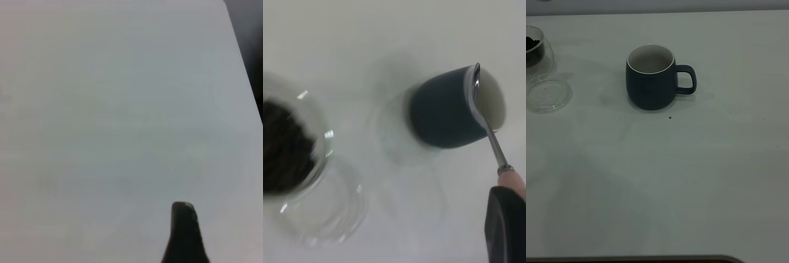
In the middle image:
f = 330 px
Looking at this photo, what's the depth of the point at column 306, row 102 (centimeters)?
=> 33.7 centimeters.
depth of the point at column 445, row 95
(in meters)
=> 0.374 meters.
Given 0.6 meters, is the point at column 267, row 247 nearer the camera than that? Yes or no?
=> Yes.
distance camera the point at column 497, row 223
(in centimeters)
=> 10.5 centimeters.
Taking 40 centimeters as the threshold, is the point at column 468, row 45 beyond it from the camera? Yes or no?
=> Yes.
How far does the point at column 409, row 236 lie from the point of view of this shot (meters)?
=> 0.383 meters.
